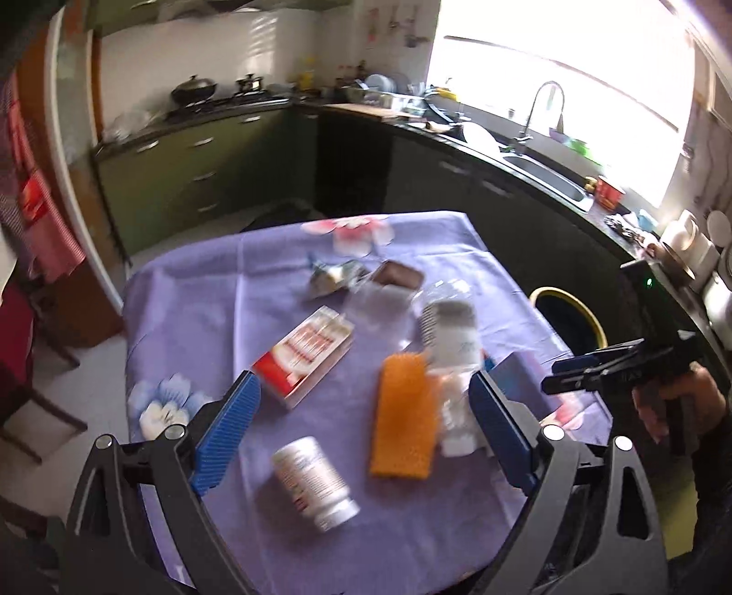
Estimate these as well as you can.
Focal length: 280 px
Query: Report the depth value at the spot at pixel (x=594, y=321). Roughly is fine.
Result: 50 centimeters.
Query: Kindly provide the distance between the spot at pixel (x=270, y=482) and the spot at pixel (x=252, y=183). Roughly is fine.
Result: 181 centimeters.
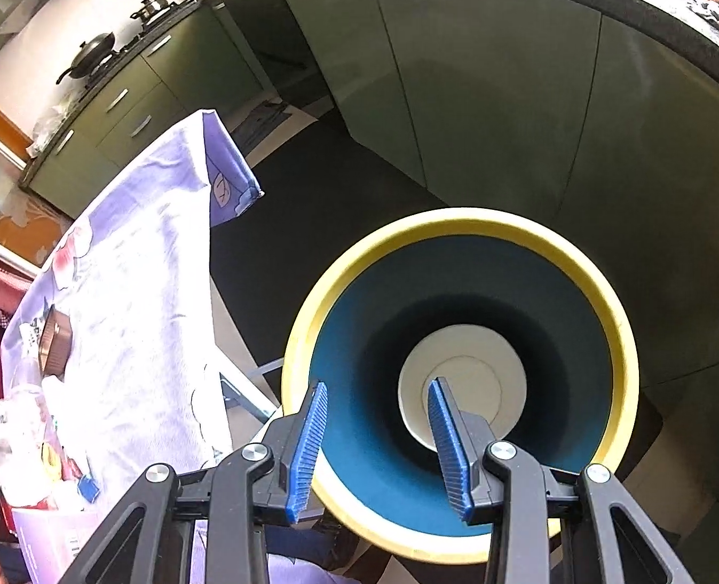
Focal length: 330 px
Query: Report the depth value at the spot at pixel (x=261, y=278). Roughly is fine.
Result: 110 centimeters.
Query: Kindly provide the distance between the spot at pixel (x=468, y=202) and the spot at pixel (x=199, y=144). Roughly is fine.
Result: 68 centimeters.
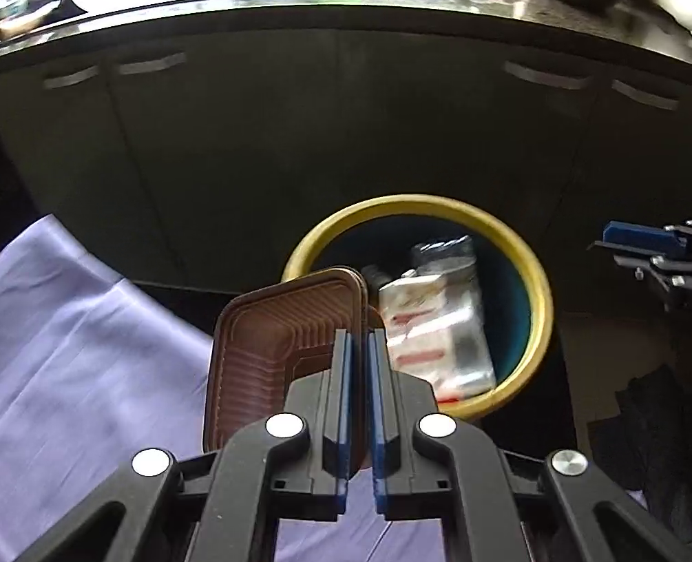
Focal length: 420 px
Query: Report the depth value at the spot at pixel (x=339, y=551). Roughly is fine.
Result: 20 centimeters.
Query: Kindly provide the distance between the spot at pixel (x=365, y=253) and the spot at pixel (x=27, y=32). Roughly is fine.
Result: 82 centimeters.
